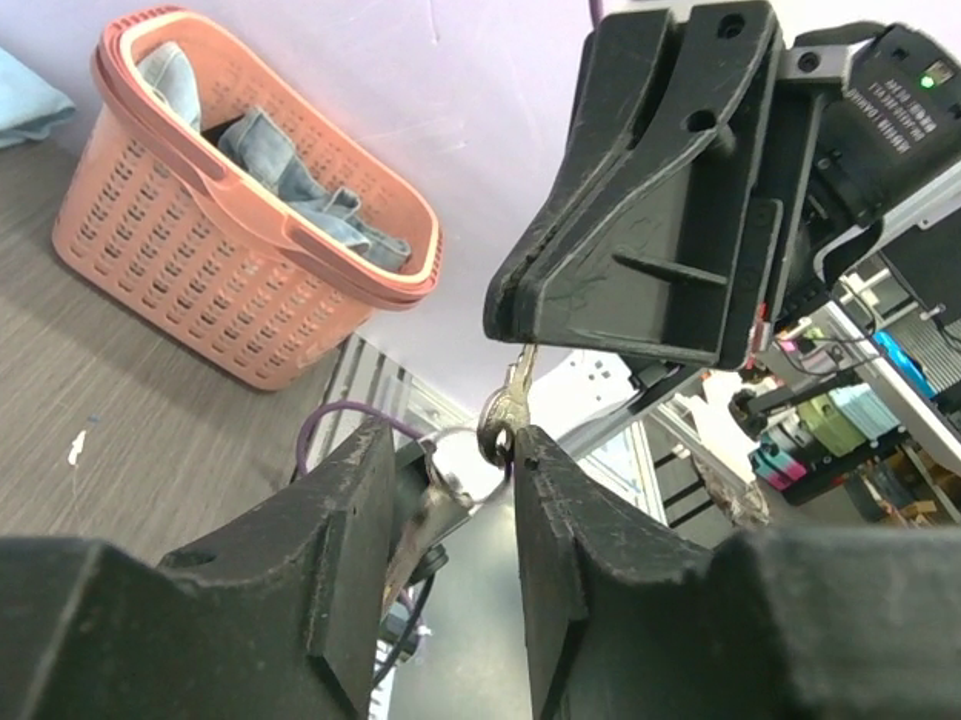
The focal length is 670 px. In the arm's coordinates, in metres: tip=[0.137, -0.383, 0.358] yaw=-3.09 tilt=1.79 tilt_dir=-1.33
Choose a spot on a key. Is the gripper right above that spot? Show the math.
Key: pixel (503, 416)
Going straight down, the gripper lands at: (449, 434)
Error right in the image ≈ 0.005 m
Error up in the image ≈ -0.002 m
Image right, in the arm's axes = (cos(yaw), sin(yaw)) = (cos(-3.09), sin(-3.09)) = (-0.999, -0.052)
Image up, in the arm's axes = (-sin(yaw), cos(yaw)) = (0.052, -0.999)
Move = error right · image right + error up · image up = 0.005 · (-0.999, -0.052) + (-0.002) · (0.052, -0.999) = (-0.005, 0.002) m
New position = tip + move = (0.137, -0.383) + (-0.005, 0.002) = (0.132, -0.381) m
Distance to move = √((-0.005)² + 0.002²) = 0.005 m
Lined up (within 0.02 m)? 0.005 < 0.02, so yes
